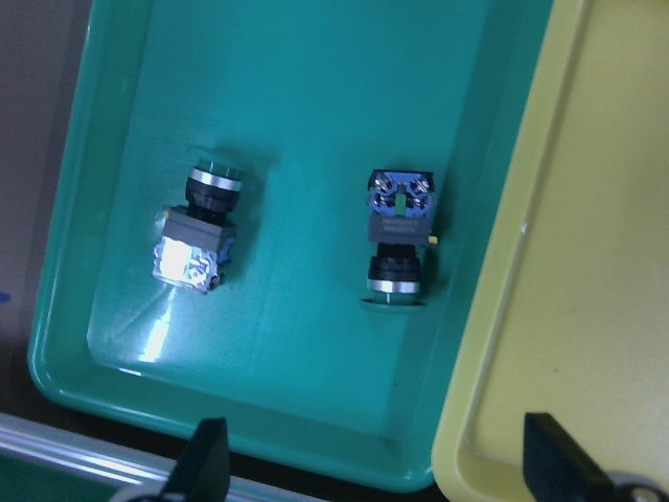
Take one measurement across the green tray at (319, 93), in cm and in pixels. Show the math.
Real span ≈ 23.8 cm
Edge pixels: (67, 145), (484, 249)
Apparent span = √((484 - 67)² + (249 - 145)²) = 430 px
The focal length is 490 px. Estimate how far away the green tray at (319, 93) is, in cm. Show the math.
Depth = focal length × real span / apparent span = 490 × 23.8 / 430 = 27.1 cm
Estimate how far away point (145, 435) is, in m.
0.29
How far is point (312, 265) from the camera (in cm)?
29.2
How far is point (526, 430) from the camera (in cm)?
14.3
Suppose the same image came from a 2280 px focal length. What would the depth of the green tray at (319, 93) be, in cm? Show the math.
Depth = focal length × real span / apparent span = 2280 × 23.8 / 430 = 126.2 cm
